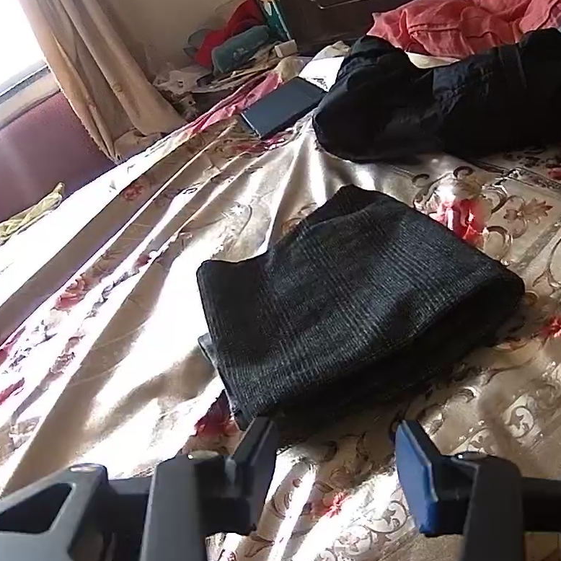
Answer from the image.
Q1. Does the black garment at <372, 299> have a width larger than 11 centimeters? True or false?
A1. True.

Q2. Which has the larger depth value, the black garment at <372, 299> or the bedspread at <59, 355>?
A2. The bedspread.

